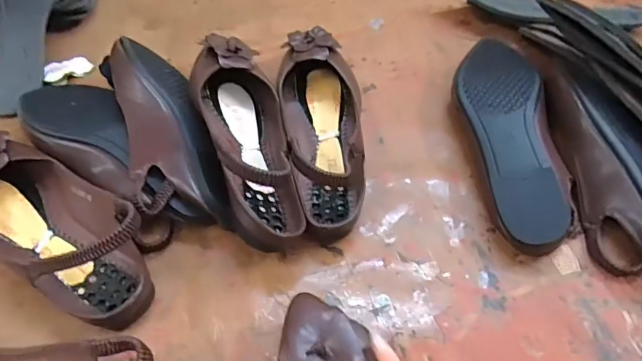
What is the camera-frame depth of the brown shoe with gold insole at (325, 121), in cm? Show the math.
Opposite edges: (305, 30), (345, 236)
Physical span parallel to the image plane ≈ 21.4 cm
Span in pixels = √((345 - 305)² + (236 - 30)²) = 210 px
Focal length ≈ 460 px
Depth = focal length · physical span / span in pixels = 460 · 21.4 / 210 = 46.9 cm
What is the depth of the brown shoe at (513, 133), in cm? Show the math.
Opposite edges: (483, 40), (548, 253)
Physical span parallel to the image plane ≈ 22.7 cm
Span in pixels = √((548 - 483)² + (253 - 40)²) = 223 px
Depth = focal length · physical span / span in pixels = 460 · 22.7 / 223 = 46.8 cm
